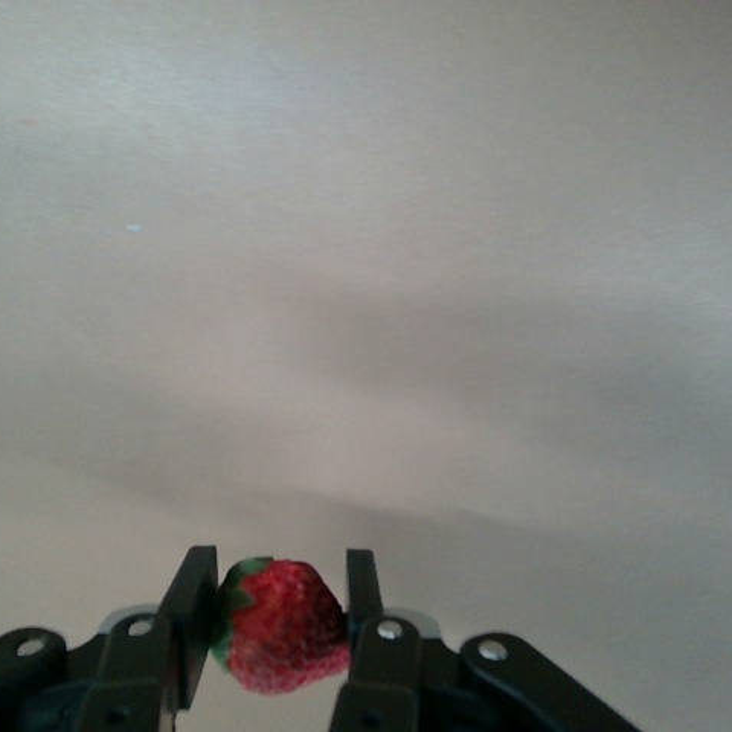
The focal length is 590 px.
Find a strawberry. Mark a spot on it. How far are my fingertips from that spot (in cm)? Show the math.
Where the fingertips would meet: pixel (283, 583), depth ≈ 16.4 cm
Strawberry: pixel (279, 633), depth ≈ 13.8 cm
Forward = object depth − fingertip depth = 13.8 − 16.4 = -2.6 cm
Right of the fingertips ≈ 0.1 cm
Down from the fingertips ≈ 0.3 cm
Distance = √(forward² + right² + down²) = √((-2.6)² + 0.1² + 0.3²) = 2.6 cm
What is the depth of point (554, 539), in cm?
21.2
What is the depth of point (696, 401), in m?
0.196
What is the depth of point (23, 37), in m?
0.193
